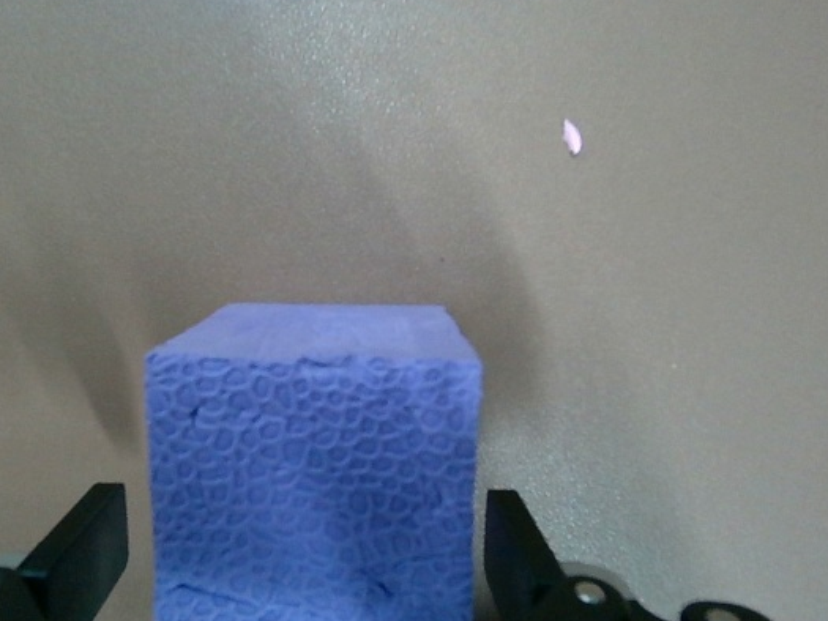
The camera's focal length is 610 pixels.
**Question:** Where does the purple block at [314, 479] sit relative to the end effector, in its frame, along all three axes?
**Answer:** 0.5 centimeters to the right / 3.3 centimeters up / 5.3 centimeters back.

